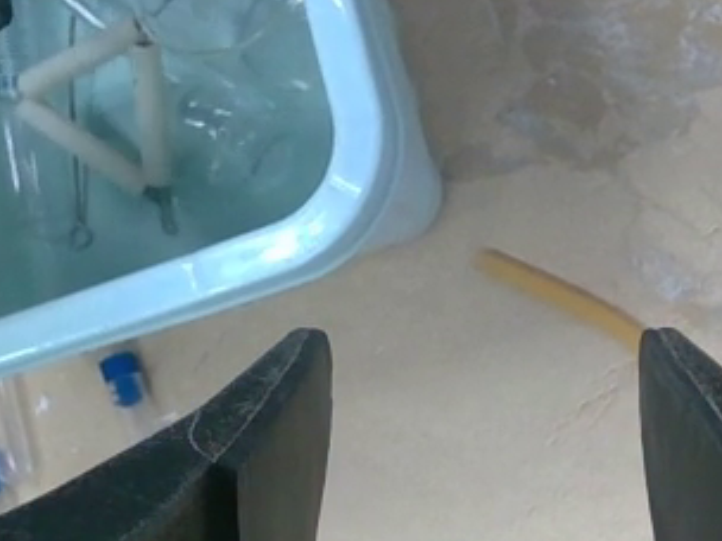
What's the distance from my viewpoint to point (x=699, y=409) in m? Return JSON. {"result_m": 0.104}
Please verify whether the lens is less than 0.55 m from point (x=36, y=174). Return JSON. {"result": true}
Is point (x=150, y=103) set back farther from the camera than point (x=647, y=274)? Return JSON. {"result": true}
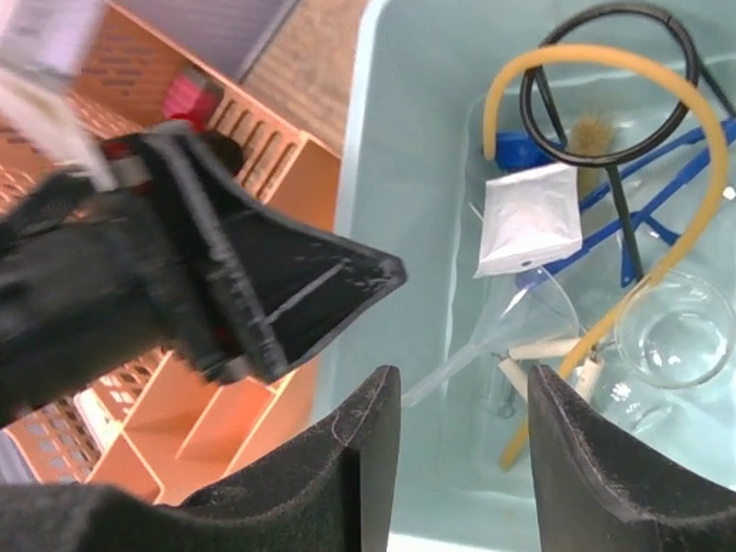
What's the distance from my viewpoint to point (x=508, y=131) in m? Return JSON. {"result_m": 0.414}
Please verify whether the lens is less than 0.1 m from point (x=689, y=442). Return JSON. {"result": false}
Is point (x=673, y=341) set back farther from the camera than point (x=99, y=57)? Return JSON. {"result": false}
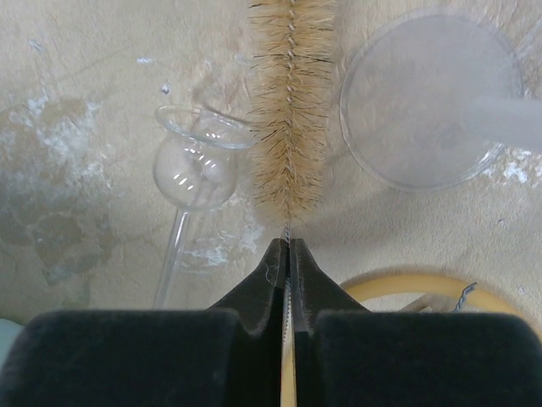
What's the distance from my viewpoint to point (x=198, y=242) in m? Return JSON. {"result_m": 0.162}
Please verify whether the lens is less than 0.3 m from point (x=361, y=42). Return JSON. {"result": true}
